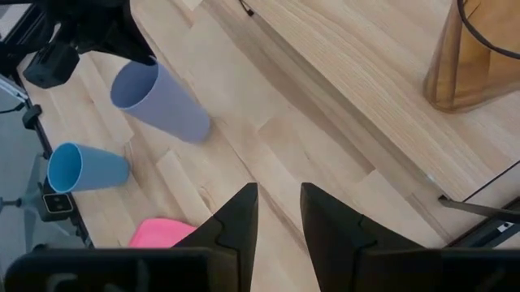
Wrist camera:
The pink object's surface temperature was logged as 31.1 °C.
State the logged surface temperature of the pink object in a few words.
31.1 °C

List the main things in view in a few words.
Two cups, pink object, brown container, black grippers

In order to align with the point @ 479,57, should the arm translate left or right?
Right.

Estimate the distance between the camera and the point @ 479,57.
15.9 centimetres.

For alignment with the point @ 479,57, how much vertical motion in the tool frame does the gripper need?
Up 5.2 centimetres.

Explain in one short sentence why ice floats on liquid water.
Ice floats because it is less dense than liquid water.

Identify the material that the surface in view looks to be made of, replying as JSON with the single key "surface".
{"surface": "wood"}

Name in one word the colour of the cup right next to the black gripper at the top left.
Purple

